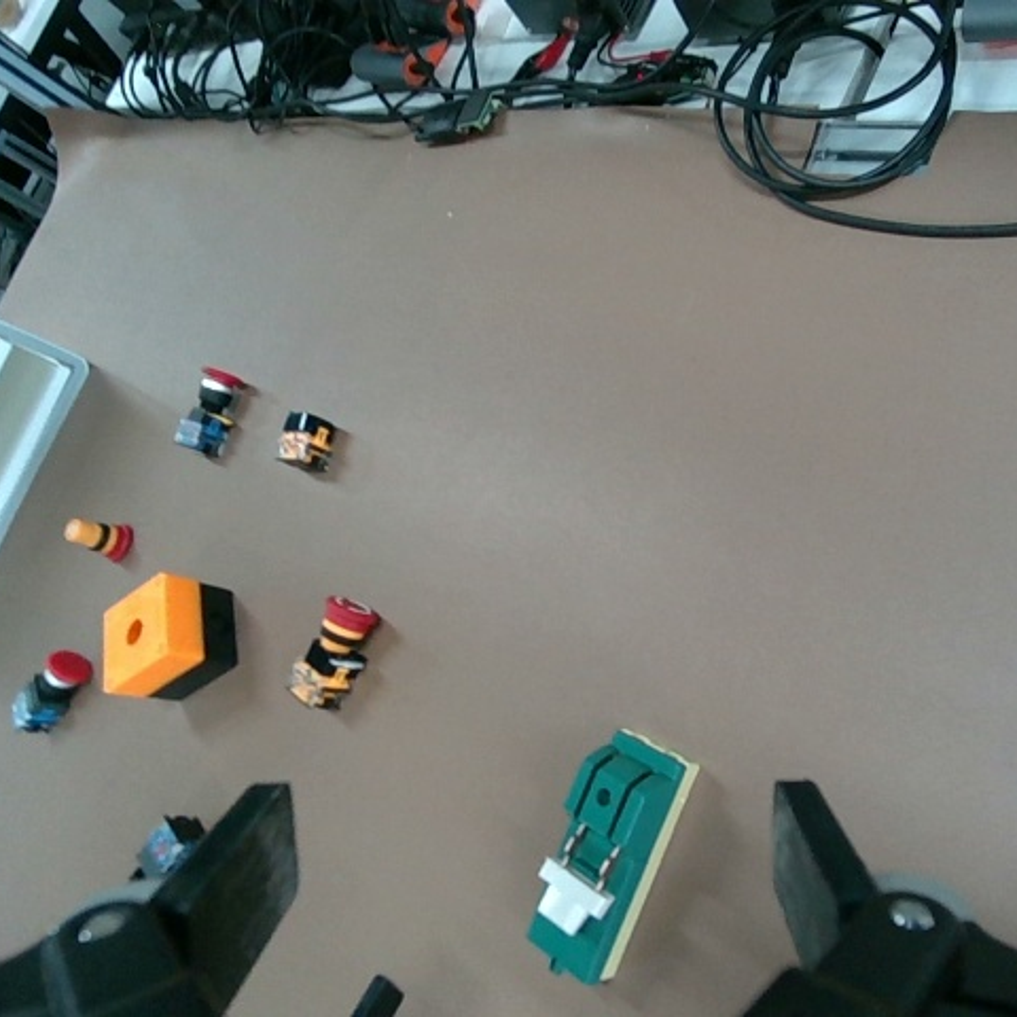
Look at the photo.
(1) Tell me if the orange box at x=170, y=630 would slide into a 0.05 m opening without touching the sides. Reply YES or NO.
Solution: NO
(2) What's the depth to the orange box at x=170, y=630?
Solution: Maybe 62 cm.
